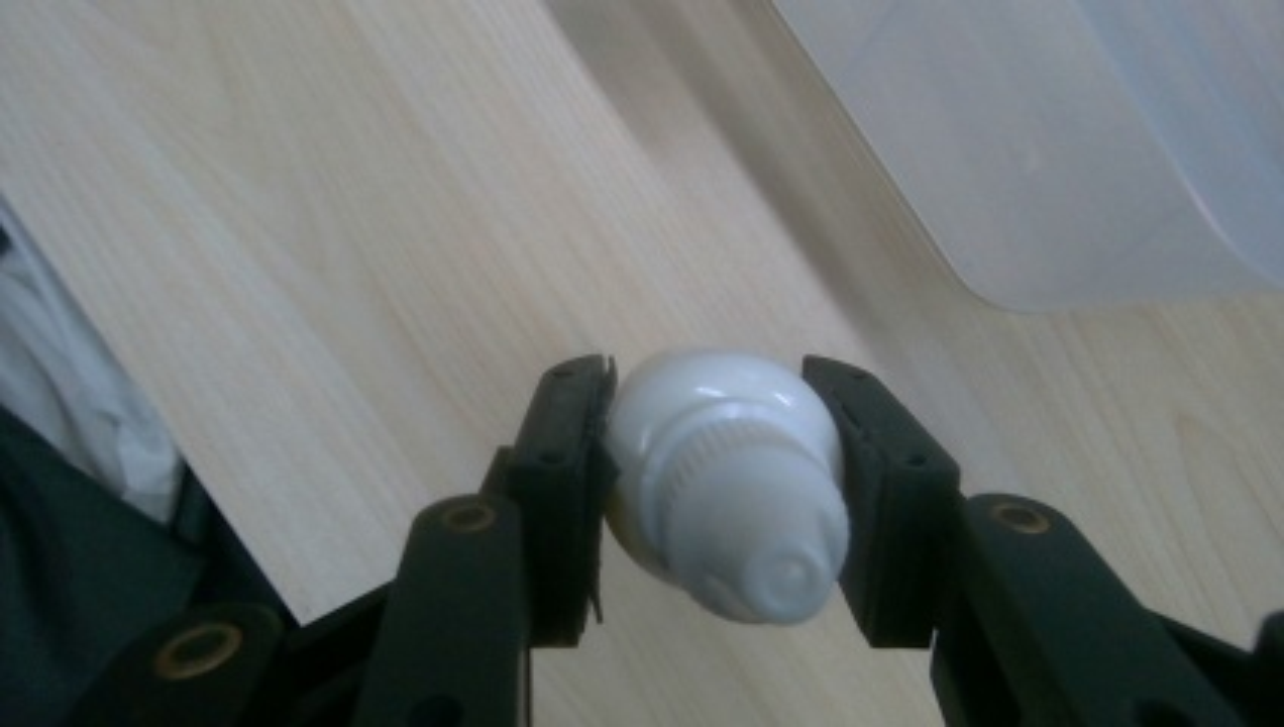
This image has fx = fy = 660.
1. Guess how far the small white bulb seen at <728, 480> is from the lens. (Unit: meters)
0.070 meters
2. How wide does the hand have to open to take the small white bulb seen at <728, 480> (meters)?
0.027 meters
